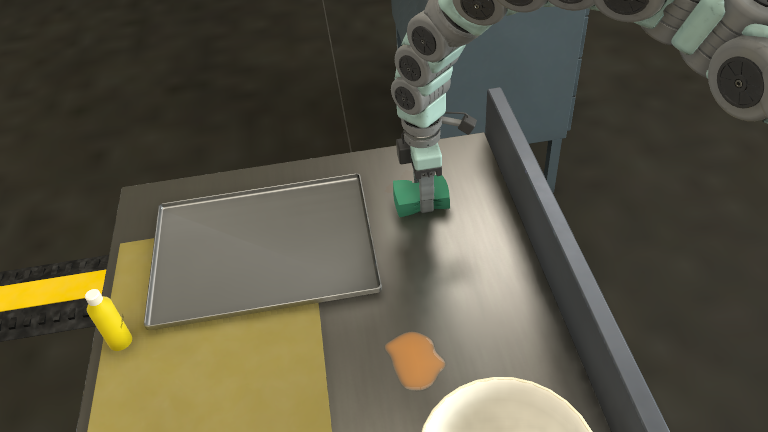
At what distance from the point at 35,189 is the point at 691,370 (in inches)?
101.76

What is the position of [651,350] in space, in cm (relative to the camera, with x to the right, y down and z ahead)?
(82.6, 41.5, 206.3)

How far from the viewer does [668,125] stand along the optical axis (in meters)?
2.818

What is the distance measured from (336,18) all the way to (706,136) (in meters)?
1.974

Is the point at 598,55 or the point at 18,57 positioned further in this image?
the point at 18,57

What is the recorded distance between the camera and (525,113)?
7.478 ft

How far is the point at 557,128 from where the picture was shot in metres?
2.348

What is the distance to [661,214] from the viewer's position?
2.462m

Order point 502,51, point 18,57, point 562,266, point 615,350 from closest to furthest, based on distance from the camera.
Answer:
point 615,350
point 562,266
point 502,51
point 18,57

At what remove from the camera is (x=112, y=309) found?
1.038 metres

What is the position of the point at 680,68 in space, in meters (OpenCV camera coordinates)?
(1.375, -0.684, 3.101)

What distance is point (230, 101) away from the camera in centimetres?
316.7

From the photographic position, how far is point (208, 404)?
100.9cm

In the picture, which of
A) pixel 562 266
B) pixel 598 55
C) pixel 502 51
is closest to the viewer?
pixel 562 266

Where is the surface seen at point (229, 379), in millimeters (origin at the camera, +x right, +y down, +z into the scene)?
(-240, 254, 1037)

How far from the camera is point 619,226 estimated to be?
243.4 cm

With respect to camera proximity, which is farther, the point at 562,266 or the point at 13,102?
the point at 13,102

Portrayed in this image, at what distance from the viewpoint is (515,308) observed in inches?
43.26

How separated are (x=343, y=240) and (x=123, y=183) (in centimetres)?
188.3

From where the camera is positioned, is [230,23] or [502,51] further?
[230,23]

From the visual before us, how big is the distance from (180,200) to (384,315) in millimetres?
492

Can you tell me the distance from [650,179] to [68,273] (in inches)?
87.12

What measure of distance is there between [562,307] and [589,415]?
0.183 meters
